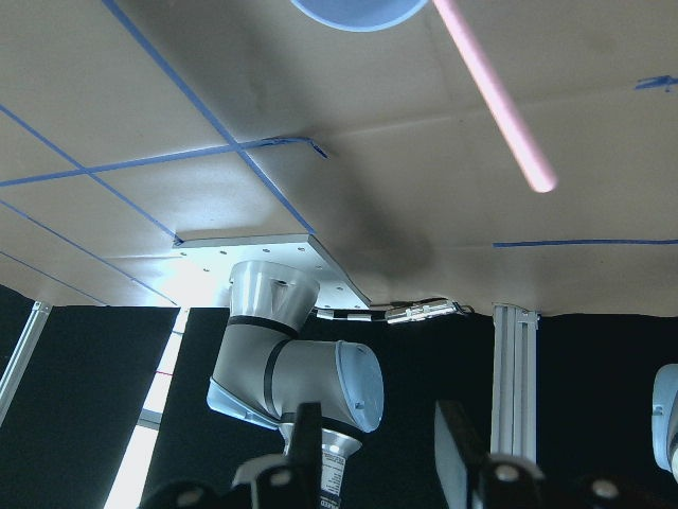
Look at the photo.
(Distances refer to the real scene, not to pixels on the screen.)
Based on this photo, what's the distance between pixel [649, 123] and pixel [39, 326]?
about 139.7 cm
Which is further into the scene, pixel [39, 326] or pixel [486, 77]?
pixel [39, 326]
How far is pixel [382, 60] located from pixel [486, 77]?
about 21.7 cm
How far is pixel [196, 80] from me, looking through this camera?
about 44.8 cm
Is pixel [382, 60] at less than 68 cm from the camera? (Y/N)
Y
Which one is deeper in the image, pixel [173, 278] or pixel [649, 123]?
pixel [173, 278]
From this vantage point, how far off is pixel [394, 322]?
about 85.9 cm
